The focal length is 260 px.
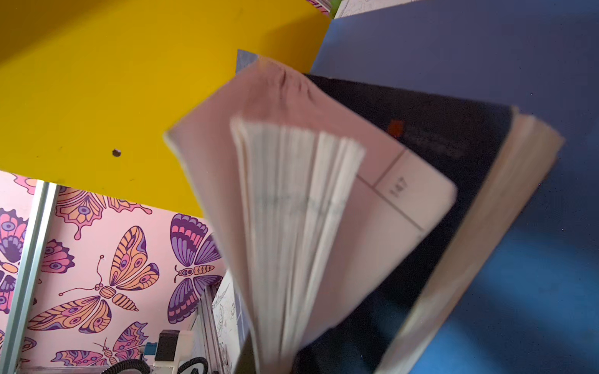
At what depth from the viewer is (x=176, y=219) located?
589 millimetres

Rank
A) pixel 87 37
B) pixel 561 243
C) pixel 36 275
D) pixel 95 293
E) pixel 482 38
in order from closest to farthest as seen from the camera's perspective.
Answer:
pixel 561 243
pixel 482 38
pixel 87 37
pixel 36 275
pixel 95 293

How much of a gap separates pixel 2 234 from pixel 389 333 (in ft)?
2.34

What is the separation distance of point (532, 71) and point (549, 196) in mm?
44

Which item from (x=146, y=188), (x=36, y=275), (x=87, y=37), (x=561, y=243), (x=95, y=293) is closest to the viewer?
(x=561, y=243)

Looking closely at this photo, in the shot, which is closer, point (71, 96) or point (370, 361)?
point (370, 361)

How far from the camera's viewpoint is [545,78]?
0.10m

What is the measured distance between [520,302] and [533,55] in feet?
0.27

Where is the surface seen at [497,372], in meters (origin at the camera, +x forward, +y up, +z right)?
(0.090, -0.056, 0.063)

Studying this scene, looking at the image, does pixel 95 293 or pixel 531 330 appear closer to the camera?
pixel 531 330

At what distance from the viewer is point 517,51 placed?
0.11 meters

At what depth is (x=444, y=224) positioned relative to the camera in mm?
78

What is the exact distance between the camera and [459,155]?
0.08m

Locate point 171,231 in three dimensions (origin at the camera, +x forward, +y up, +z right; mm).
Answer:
(595, -100, -311)

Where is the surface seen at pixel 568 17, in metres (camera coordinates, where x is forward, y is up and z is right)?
(0.099, 0.055, 0.092)

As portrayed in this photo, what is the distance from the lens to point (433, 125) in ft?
0.28

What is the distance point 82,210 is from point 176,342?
0.36 meters

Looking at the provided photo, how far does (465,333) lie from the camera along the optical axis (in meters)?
0.10

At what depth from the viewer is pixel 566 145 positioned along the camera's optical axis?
0.298 ft

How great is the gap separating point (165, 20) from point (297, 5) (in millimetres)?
104

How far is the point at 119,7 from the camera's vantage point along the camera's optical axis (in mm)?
162

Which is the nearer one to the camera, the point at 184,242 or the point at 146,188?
the point at 146,188

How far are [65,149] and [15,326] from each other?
620mm
